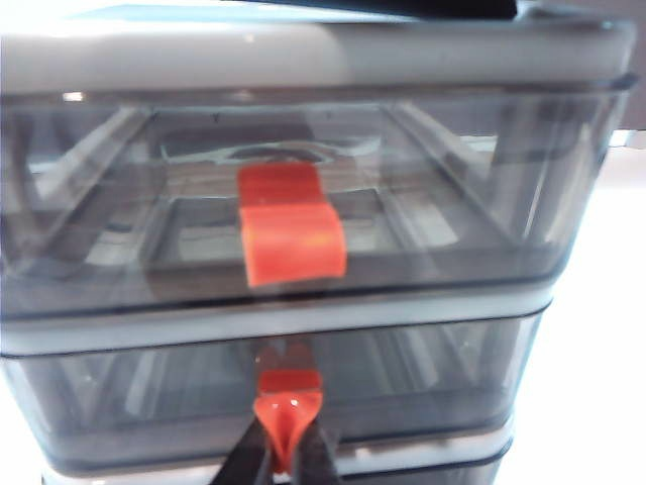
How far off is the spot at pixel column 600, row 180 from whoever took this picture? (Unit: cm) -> 43.2 centimetres
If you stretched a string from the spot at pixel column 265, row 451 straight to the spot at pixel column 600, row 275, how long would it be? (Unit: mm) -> 277 millimetres
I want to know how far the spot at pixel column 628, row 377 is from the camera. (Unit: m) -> 0.215 metres
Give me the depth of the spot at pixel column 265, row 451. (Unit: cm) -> 8.1 centimetres
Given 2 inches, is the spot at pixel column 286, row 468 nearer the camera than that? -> no
